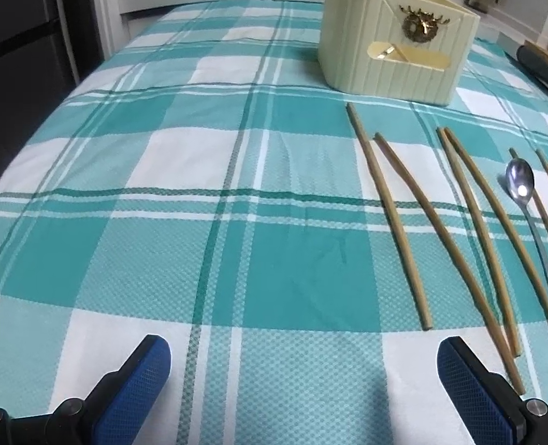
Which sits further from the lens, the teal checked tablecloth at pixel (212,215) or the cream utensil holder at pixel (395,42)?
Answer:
The cream utensil holder
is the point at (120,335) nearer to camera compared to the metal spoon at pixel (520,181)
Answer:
Yep
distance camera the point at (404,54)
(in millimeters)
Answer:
280mm
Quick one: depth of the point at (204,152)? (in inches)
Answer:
9.7in
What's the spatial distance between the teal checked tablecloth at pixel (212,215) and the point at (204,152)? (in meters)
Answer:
0.068m
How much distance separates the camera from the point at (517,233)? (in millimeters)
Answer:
195mm
